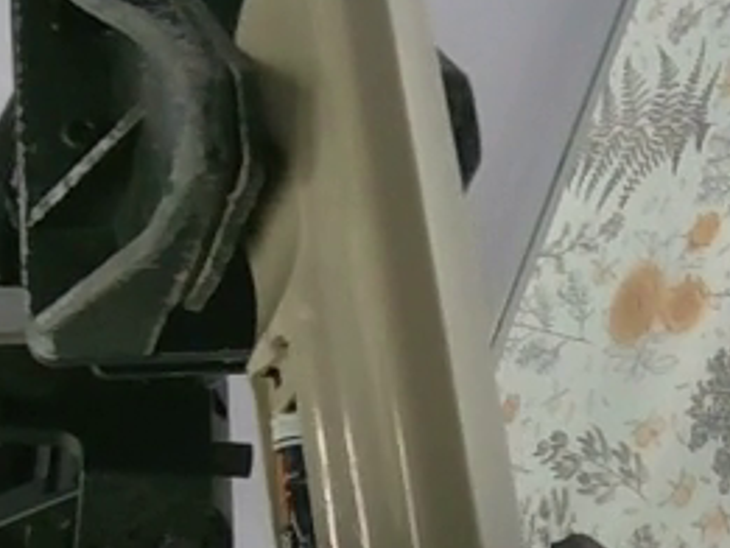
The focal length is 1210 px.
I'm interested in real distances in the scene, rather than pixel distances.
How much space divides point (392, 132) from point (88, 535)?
0.231 meters

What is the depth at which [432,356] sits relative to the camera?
133mm

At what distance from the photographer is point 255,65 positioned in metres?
0.161

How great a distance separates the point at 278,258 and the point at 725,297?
1.499 feet

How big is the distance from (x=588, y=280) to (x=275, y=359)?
21.66 inches

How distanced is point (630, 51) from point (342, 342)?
0.629m

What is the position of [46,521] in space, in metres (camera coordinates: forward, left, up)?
(0.342, 0.092, -0.071)

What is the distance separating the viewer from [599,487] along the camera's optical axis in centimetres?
61.1

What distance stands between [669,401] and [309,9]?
47.2cm

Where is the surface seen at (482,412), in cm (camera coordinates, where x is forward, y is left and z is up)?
(13.3, -1.3, -1.5)

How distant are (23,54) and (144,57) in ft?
0.180

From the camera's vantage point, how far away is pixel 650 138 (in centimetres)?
68.3

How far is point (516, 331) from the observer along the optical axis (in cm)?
74.5

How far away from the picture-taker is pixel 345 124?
14.2 centimetres

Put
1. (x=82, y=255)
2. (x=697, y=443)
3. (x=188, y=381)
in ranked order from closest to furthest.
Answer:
(x=82, y=255) → (x=188, y=381) → (x=697, y=443)

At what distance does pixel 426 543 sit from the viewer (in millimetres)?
126

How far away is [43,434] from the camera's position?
330mm

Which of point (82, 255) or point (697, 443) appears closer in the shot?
point (82, 255)

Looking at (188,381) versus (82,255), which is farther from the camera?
(188,381)

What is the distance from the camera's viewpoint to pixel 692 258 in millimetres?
609

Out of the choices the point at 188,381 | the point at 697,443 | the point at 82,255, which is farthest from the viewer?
the point at 697,443

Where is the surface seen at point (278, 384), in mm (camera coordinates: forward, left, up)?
(161, 12, -15)
